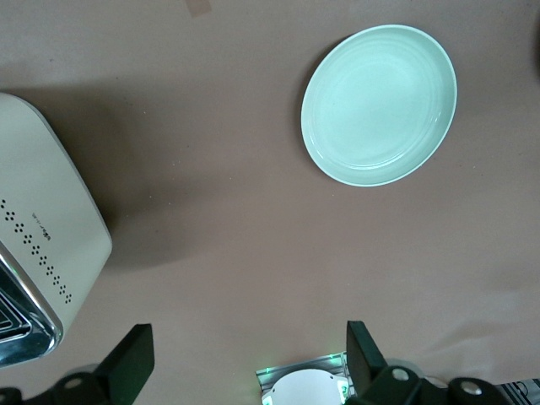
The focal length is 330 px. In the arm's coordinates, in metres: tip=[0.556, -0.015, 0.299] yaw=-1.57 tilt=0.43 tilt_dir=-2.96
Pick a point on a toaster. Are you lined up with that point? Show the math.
Toaster: at (55, 238)
Where the gripper would land: (245, 139)
Error right in the picture ≈ -0.205 m
Error up in the picture ≈ -0.060 m
Picture right, in the arm's axes = (cos(yaw), sin(yaw)) = (cos(-1.57), sin(-1.57)) = (0.001, -1.000)
Picture up, in the arm's axes = (-sin(yaw), cos(yaw)) = (1.000, 0.001)
Move = error right × picture right + error up × picture up = -0.205 × (0.001, -1.000) + (-0.060) × (1.000, 0.001) = (-0.060, 0.205) m
Target = tip + move = (0.556, -0.015) + (-0.060, 0.205) = (0.496, 0.190) m
Length of the move = √((-0.060)² + 0.205²) = 0.214 m
Lined up (within 0.02 m)? 0.214 ≥ 0.02, so no
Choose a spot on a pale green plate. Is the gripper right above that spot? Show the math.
Pale green plate: at (381, 96)
Where the gripper would land: (245, 139)
Error right in the picture ≈ 0.175 m
Error up in the picture ≈ 0.051 m
Picture right, in the arm's axes = (cos(yaw), sin(yaw)) = (cos(-1.57), sin(-1.57)) = (0.001, -1.000)
Picture up, in the arm's axes = (-sin(yaw), cos(yaw)) = (1.000, 0.001)
Move = error right × picture right + error up × picture up = 0.175 × (0.001, -1.000) + 0.051 × (1.000, 0.001) = (0.051, -0.175) m
Target = tip + move = (0.556, -0.015) + (0.051, -0.175) = (0.607, -0.190) m
Length of the move = √(0.051² + (-0.175)²) = 0.182 m
Lined up (within 0.02 m)? 0.182 ≥ 0.02, so no
